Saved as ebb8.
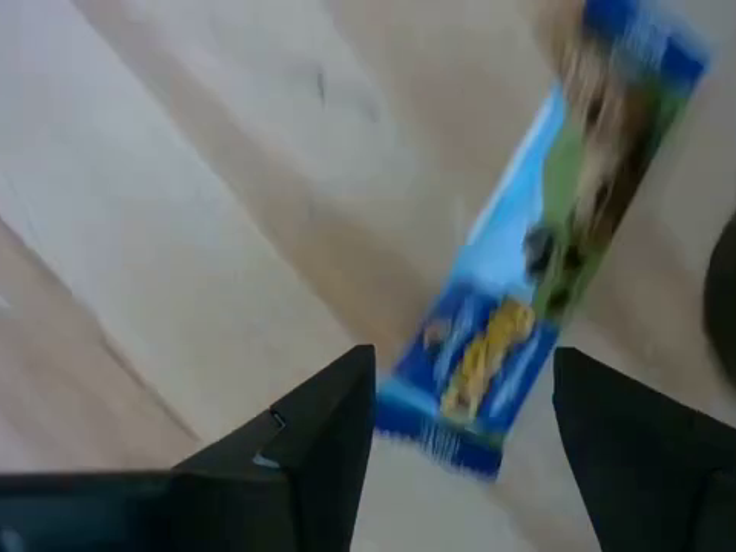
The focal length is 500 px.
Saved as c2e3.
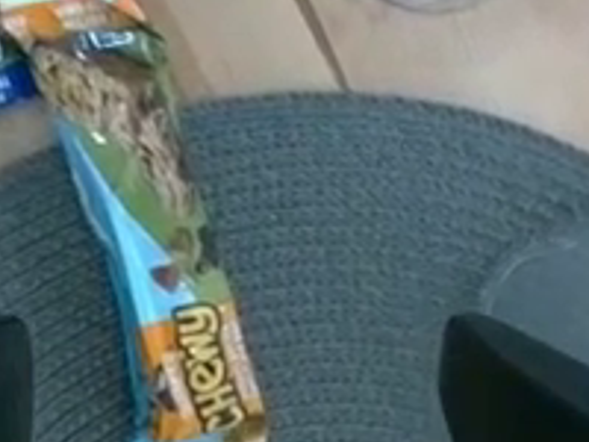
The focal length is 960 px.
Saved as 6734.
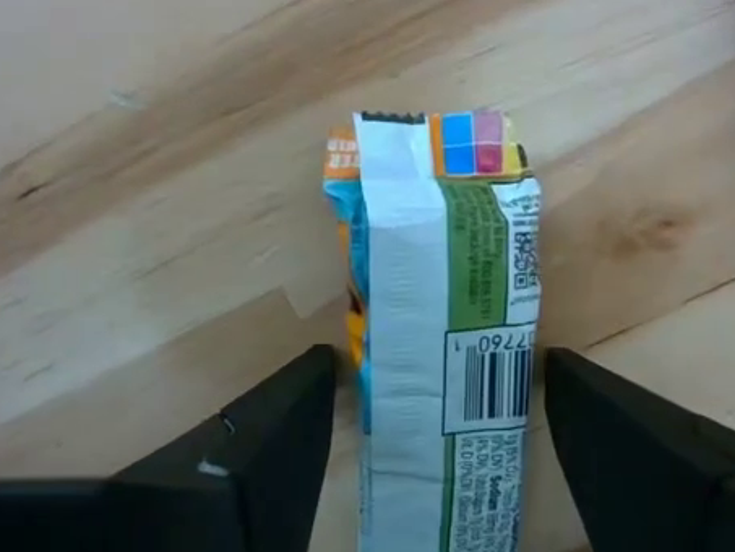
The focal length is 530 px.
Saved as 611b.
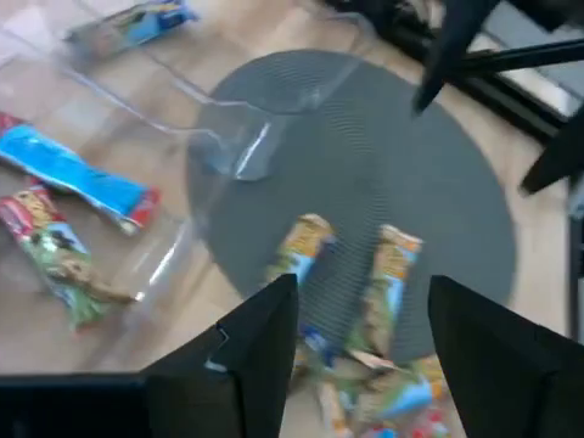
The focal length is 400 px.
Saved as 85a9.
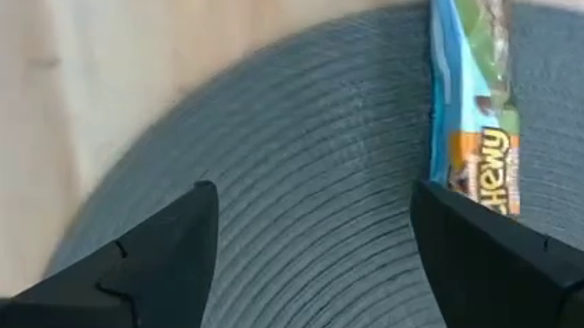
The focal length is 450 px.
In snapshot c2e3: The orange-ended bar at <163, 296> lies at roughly 23.8 cm from the camera.
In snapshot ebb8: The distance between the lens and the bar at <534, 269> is 12.1 cm.
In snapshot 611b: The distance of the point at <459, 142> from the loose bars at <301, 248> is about 30.6 cm.
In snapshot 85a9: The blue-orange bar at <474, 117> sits 16.0 cm from the camera.
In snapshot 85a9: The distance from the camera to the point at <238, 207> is 17.6 cm.
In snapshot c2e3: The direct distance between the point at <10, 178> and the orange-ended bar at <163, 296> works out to 5.3 cm.
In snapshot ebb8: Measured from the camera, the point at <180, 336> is 13.1 cm away.
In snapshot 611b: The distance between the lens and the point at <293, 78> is 47.8 cm.
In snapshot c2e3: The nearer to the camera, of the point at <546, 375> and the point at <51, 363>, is the point at <546, 375>.
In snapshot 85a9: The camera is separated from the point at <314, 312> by 18.0 cm.
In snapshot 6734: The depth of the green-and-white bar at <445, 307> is 8.7 cm.
